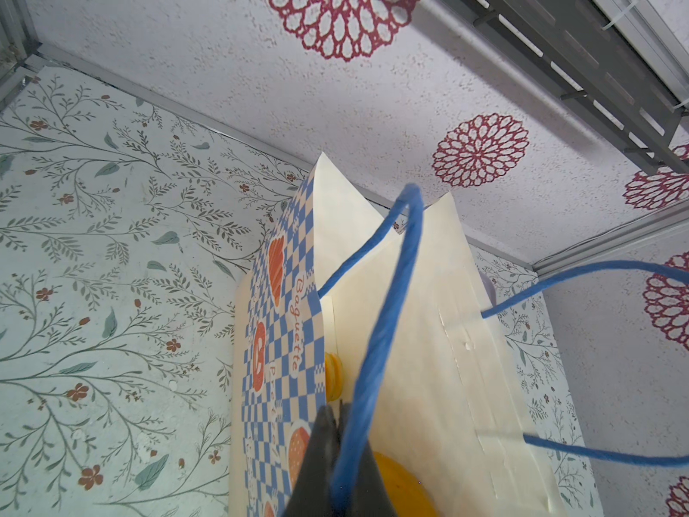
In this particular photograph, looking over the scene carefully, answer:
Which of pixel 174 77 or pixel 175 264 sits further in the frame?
pixel 174 77

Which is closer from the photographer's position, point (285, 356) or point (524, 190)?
point (285, 356)

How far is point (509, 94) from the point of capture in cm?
46.0

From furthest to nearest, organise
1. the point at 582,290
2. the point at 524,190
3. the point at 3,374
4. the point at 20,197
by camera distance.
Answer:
1. the point at 582,290
2. the point at 524,190
3. the point at 20,197
4. the point at 3,374

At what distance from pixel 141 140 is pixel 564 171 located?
0.753 metres

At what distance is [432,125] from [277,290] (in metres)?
0.429

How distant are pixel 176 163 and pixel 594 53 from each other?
0.560m

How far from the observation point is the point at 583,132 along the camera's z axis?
50.8cm

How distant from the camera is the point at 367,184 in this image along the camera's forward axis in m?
0.632

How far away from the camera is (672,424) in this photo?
1.912 ft

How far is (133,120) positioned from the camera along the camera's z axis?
42.4 cm

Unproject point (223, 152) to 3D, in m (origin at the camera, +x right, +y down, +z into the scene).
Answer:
(-0.202, -0.165, 0.477)

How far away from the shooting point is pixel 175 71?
1.463 feet

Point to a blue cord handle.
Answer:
(398, 287)

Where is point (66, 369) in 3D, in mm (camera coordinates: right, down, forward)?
(-282, 105, 289)

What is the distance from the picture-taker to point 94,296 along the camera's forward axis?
1.056 ft

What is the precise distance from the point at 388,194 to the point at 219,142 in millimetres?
355

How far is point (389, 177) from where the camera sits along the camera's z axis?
0.612 m
